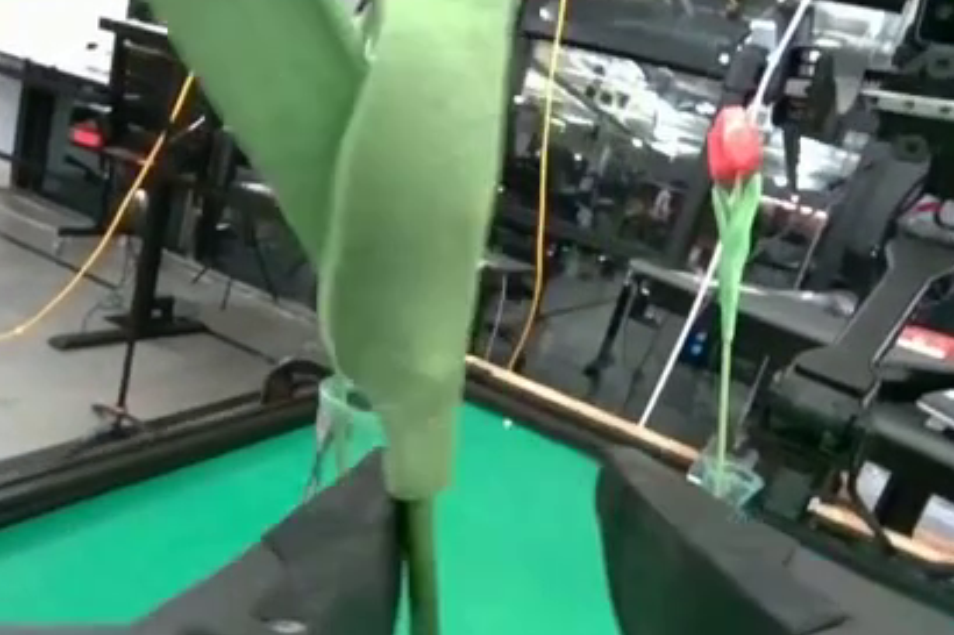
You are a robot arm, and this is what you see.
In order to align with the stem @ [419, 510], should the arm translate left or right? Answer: Left.
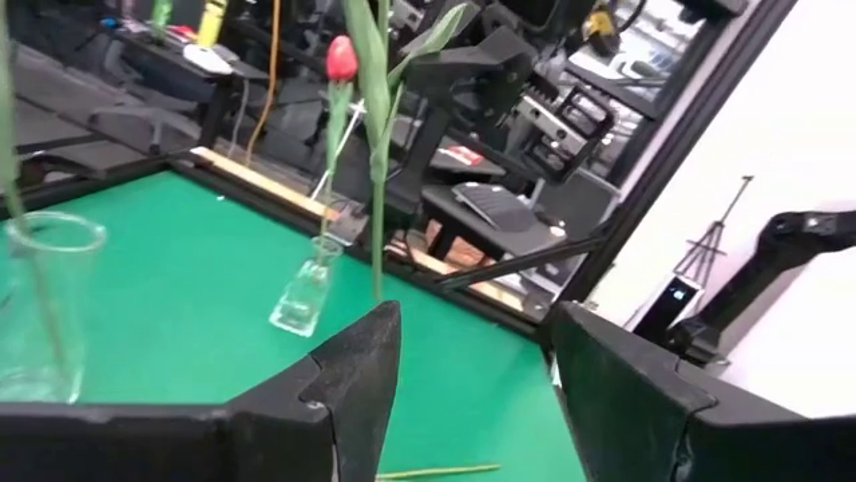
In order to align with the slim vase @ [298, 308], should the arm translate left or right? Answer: Left.
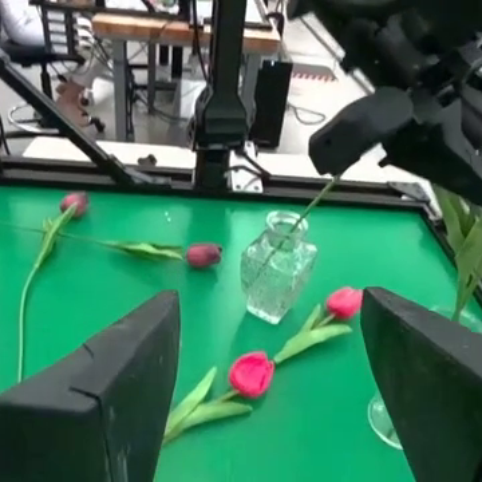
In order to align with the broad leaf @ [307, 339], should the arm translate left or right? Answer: Right.
